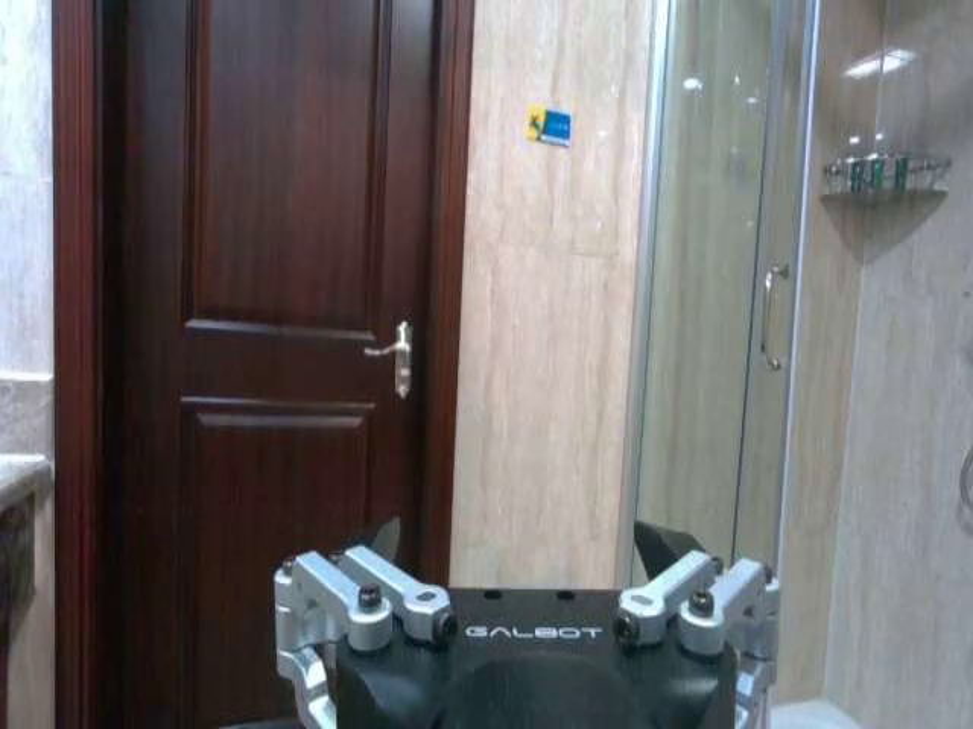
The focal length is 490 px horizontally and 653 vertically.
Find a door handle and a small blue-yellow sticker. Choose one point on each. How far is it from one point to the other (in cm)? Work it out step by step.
Door handle: at (403, 333), depth ≈ 130.9 cm
Small blue-yellow sticker: at (549, 125), depth ≈ 131.0 cm
Gap in the image plane ≈ 56.7 cm
Depth gap = 131.0 - 130.9 = 0.1 cm
Distance = sqrt(gap in the image plane^2 + depth gap^2) = sqrt(56.7^2 + 0.1^2) = 56.7 cm
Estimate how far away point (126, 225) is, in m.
1.095
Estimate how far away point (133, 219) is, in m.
1.104
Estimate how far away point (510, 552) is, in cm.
134.7
